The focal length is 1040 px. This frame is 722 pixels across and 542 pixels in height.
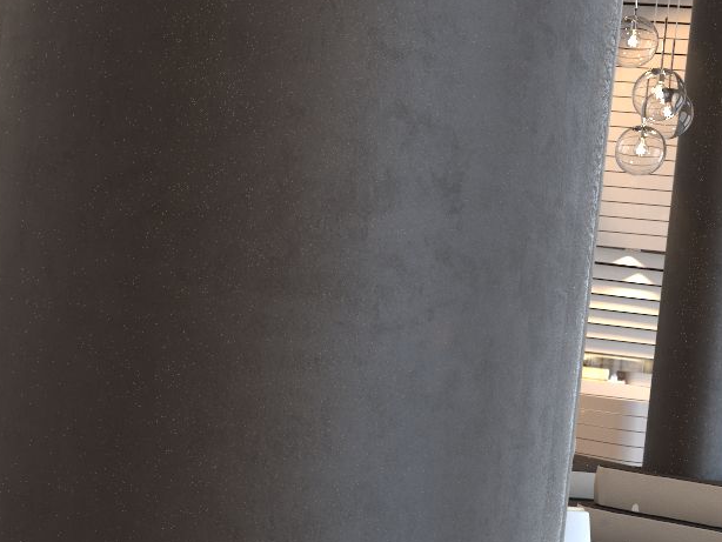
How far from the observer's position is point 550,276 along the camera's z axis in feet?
1.69

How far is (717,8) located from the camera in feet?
15.5

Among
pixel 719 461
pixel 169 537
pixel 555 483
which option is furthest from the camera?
pixel 719 461

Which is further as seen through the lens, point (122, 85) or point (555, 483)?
point (555, 483)

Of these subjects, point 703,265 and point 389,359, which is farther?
point 703,265

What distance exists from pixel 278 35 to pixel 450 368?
6.5 inches

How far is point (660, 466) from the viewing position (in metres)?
4.58

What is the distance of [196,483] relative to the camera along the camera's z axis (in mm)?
434

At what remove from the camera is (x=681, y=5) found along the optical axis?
12541mm

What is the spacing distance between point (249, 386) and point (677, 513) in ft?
14.0

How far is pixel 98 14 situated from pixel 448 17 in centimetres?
16

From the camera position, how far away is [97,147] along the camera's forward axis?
46 cm

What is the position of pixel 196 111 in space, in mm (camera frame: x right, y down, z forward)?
(-71, -68, 448)

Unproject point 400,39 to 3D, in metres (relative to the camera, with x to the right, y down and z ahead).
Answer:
(0.02, -0.10, 0.46)

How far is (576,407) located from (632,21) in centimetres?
316

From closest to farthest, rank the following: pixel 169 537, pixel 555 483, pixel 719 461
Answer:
pixel 169 537
pixel 555 483
pixel 719 461

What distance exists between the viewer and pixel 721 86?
4.66 meters

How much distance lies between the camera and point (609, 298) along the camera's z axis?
42.8 ft

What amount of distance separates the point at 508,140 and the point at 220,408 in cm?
18

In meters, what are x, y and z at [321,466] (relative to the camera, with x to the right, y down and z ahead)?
(-0.02, 0.08, 0.44)

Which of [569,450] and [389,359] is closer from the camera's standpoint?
[389,359]

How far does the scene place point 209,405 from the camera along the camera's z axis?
0.44 meters

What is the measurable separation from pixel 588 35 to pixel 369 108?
0.14 meters
